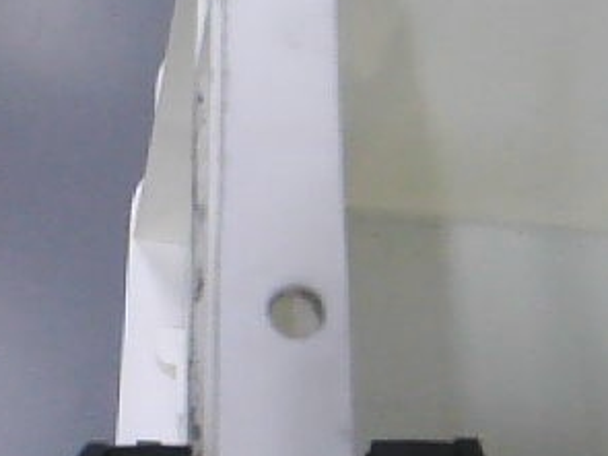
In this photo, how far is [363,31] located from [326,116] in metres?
0.15

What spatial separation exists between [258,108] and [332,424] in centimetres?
3.7

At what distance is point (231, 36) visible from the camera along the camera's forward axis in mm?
117

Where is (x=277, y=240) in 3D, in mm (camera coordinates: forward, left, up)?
(104, 3, -1)

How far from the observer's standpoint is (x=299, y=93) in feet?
0.38

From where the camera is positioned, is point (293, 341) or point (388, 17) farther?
point (388, 17)

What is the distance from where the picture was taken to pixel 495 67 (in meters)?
0.27

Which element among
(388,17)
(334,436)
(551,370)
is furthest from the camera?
(551,370)

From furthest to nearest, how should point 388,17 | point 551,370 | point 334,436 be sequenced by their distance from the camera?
point 551,370 > point 388,17 > point 334,436

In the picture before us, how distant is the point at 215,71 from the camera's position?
0.403 feet

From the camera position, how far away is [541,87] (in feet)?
0.93

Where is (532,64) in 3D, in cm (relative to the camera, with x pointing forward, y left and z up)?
(27.0, -6.0, 4.3)

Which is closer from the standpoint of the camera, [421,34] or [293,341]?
[293,341]

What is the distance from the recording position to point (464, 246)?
14.34 inches

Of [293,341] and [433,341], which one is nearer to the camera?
[293,341]

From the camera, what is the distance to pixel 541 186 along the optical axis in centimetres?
34.4

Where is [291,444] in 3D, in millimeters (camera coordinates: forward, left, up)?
(95, 1, -20)

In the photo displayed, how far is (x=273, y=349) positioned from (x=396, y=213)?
267 millimetres

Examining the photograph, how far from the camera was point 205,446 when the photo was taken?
0.10 m

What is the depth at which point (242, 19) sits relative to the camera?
4.61 inches

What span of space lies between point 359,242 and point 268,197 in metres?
0.26

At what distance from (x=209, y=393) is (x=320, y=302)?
0.01 meters
